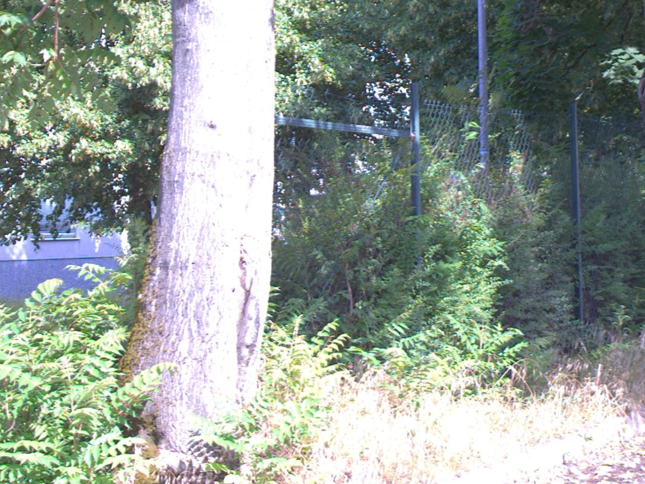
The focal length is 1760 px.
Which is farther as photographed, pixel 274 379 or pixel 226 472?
pixel 274 379

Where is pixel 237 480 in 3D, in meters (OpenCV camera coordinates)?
(-0.38, 1.05, 7.86)

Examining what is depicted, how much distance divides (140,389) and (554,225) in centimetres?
548

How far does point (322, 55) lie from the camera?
78.8ft

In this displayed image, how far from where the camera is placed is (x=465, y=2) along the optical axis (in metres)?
22.5

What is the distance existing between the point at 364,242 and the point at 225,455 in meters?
2.98

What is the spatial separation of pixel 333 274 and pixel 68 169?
16585 millimetres

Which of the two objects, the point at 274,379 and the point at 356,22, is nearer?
the point at 274,379

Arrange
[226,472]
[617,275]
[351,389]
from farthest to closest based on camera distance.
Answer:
1. [617,275]
2. [351,389]
3. [226,472]

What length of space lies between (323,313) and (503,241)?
2496 millimetres

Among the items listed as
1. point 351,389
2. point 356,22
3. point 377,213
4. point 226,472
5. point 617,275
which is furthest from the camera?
point 356,22

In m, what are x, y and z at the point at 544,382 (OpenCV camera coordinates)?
(1.42, 0.89, 11.33)

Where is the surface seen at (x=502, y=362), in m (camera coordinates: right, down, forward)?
(1.06, 0.71, 10.38)

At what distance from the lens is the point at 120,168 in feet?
78.2

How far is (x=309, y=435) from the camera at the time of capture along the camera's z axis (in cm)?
786

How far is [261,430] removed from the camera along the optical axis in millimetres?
7748

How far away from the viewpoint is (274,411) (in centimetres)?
776

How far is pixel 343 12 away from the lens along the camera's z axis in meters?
26.1

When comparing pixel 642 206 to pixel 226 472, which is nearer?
pixel 226 472

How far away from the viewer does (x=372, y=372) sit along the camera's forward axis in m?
9.45

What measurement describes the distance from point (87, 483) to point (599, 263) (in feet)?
24.3

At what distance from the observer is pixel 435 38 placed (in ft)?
77.3

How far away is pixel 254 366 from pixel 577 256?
19.4 ft
